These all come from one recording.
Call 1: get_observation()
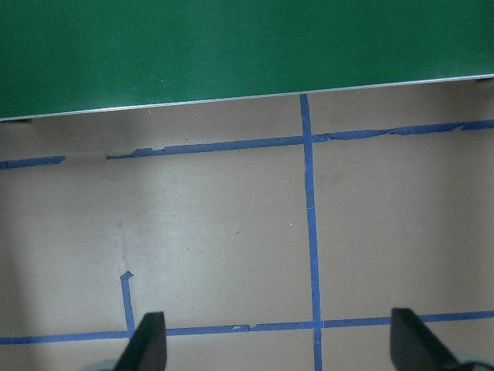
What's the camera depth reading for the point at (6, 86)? 15.1 in.
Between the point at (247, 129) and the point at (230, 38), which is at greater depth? The point at (247, 129).
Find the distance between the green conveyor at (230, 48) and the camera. 14.5 in.
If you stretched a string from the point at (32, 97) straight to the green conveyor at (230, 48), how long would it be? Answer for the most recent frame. 8.4 in.
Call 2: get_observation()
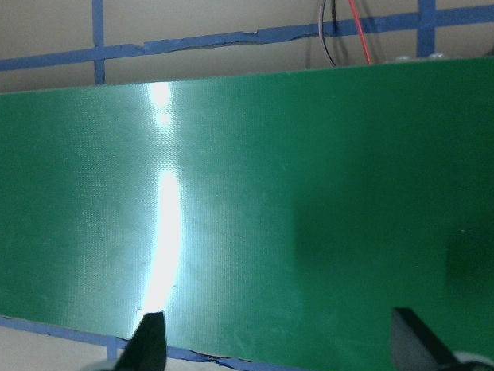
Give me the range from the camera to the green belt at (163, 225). 8.3 in.
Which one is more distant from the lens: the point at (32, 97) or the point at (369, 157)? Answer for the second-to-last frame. The point at (369, 157).
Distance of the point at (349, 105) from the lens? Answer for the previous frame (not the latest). 17.3 in.
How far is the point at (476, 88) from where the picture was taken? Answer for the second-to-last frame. 16.9 in.
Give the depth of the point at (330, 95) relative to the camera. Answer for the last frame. 6.8 in.
